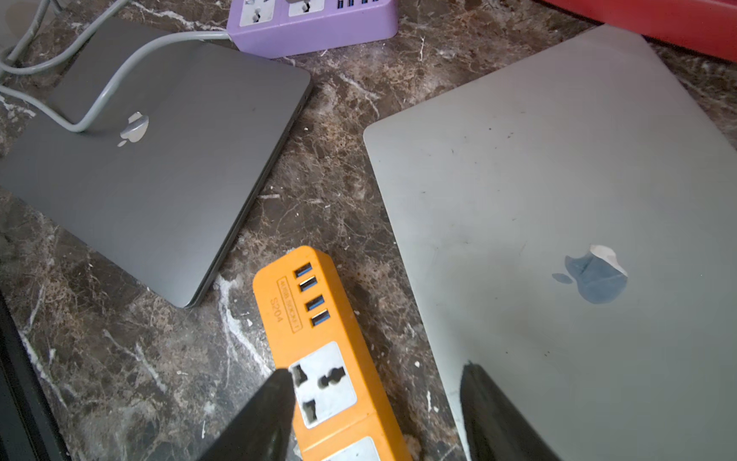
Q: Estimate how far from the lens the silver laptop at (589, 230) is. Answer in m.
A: It's 0.173m away.
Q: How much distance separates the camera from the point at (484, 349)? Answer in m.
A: It's about 0.171m away.
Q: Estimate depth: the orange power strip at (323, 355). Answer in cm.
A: Its depth is about 17.5cm.
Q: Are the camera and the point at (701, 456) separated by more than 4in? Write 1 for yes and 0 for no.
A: 1
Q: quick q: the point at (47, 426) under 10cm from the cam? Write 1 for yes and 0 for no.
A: 0
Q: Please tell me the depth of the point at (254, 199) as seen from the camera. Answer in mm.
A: It's roughly 244mm from the lens.
